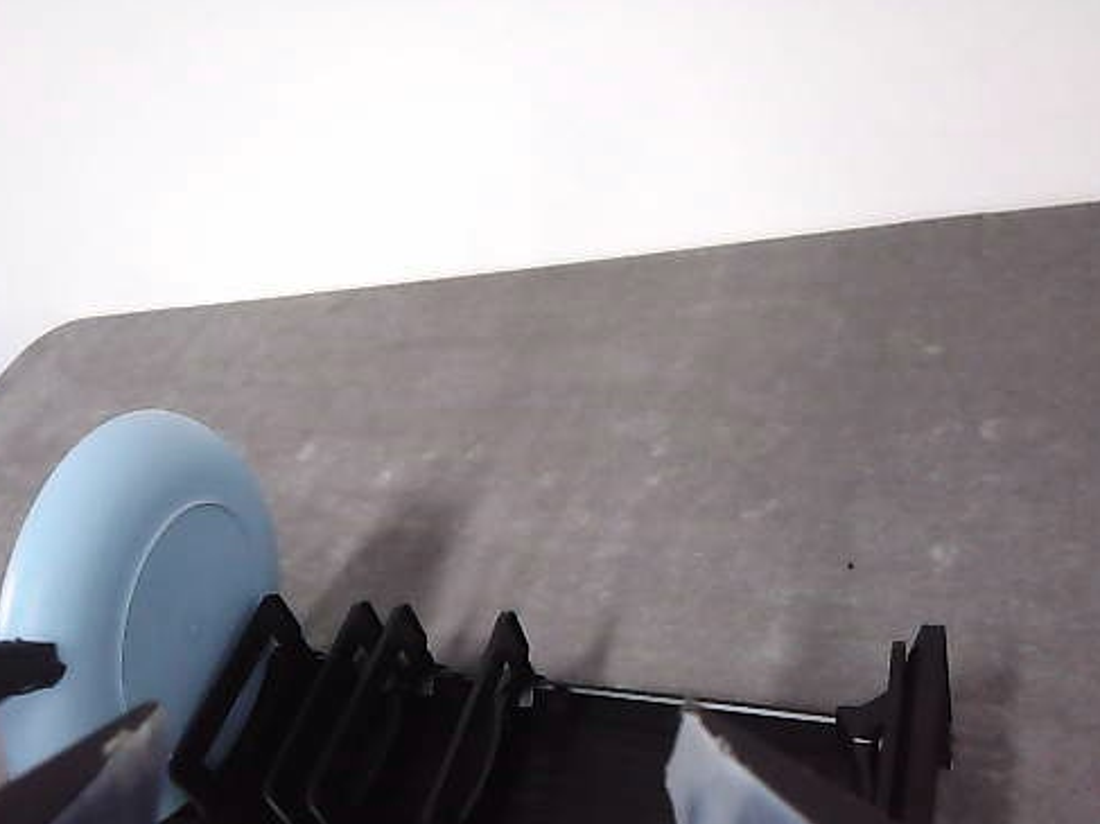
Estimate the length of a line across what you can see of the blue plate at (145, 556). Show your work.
Real size ≈ 16.0 cm
Opposite edges: (10, 768), (222, 441)
Size in pixels = √((222 − 10)² + (768 − 441)²) = 390 px
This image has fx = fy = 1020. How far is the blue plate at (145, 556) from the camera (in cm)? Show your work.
Distance = focal length × real size ÷ size in pixels = 1020 × 16.0 ÷ 390 = 41.8 cm
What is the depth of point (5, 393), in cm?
97.5
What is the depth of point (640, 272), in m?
0.726
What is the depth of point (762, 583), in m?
0.503
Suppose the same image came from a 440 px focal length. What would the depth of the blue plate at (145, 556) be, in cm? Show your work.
Distance = focal length × real size ÷ size in pixels = 440 × 16.0 ÷ 390 = 18.1 cm
